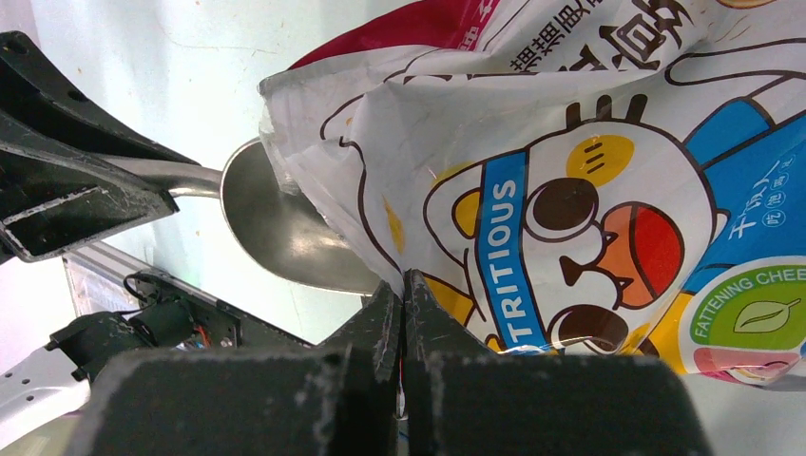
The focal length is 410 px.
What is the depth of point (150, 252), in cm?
56.5
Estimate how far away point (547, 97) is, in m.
0.17
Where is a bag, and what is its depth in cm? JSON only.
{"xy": [541, 149], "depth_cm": 17.4}
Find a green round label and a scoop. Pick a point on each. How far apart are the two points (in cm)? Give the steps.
Green round label: at (751, 311), depth ≈ 16.2 cm
Scoop: at (283, 235), depth ≈ 21.3 cm
Difference across the image ≈ 20.4 cm
Depth difference = 21.3 − 16.2 = 5.1 cm
Distance = √(difference across the image² + depth difference²) = √(20.4² + 5.1²) = 21.0 cm
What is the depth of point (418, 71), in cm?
17.1
